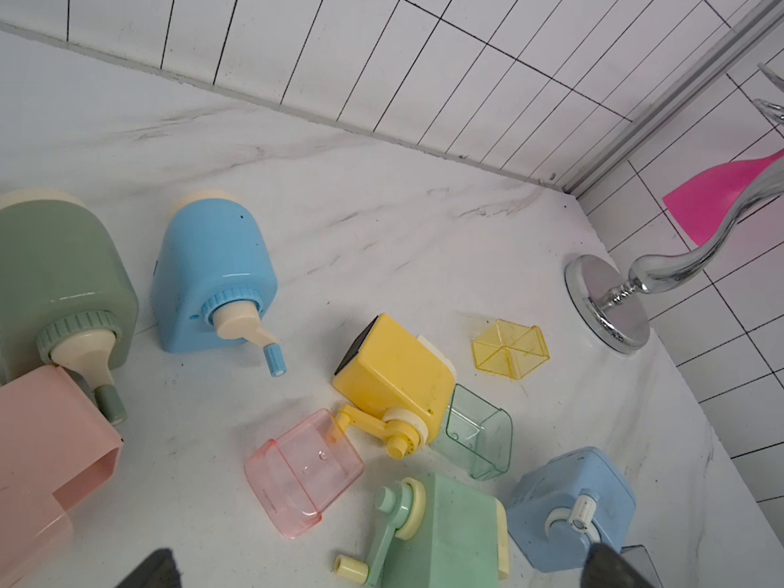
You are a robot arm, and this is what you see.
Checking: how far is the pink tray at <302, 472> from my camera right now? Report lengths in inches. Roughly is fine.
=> 11 in.
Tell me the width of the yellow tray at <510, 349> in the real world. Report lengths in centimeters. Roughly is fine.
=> 7 cm.
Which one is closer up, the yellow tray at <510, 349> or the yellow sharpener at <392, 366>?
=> The yellow sharpener.
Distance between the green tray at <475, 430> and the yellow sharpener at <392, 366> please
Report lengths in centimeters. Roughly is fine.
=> 12 cm.
